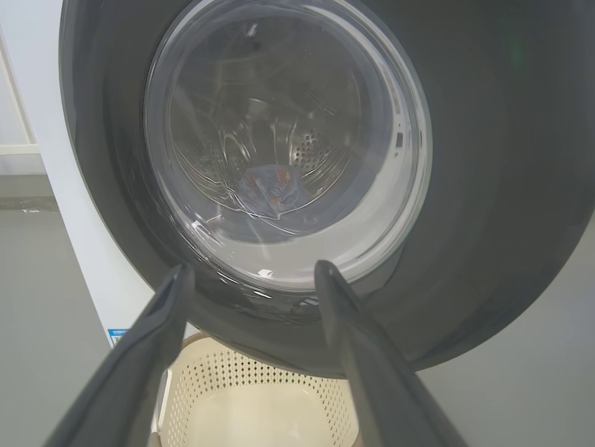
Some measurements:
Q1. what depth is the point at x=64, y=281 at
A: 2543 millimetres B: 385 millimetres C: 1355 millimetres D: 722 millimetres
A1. D

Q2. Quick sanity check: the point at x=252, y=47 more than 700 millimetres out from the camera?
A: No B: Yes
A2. A

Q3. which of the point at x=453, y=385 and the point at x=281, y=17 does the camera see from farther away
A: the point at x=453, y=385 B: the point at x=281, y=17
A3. A

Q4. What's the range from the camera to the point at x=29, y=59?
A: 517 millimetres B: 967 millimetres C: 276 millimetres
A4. C

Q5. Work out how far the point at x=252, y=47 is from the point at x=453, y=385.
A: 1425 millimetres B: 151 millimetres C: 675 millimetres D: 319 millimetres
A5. C

